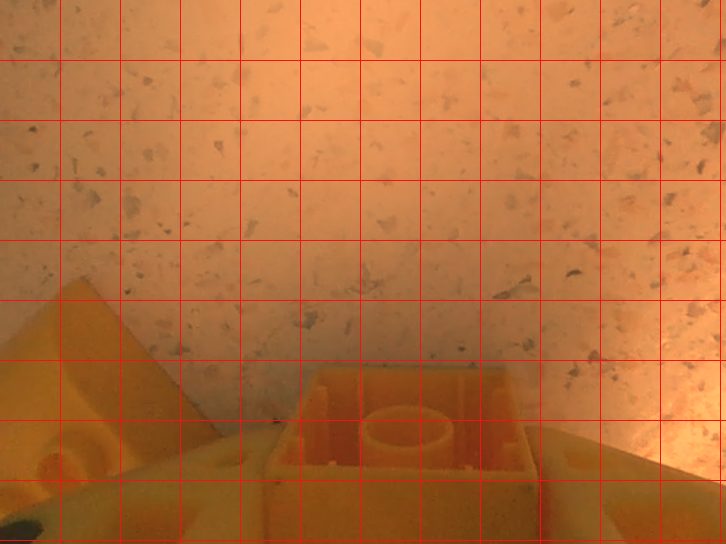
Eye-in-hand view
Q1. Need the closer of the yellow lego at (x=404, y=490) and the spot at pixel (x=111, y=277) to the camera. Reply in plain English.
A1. Pretty sure it's the yellow lego at (x=404, y=490).

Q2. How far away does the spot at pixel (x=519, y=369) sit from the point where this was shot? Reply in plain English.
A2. 0.10 m or so.

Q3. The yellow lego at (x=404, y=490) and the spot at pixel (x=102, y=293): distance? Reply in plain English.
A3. That's roughly 0.07 m.

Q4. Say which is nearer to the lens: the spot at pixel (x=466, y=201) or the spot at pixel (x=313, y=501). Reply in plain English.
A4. The nearer one is the spot at pixel (x=313, y=501).

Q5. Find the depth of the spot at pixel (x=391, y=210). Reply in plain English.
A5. Roughly 0.10 m.

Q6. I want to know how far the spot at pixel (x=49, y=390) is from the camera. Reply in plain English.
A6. The spot at pixel (x=49, y=390) sits about 0.09 m away.

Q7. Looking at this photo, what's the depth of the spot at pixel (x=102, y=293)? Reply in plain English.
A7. It's 0.11 m away.

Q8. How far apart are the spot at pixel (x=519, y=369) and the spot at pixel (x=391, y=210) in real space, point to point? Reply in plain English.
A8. They're about 0.03 m apart.

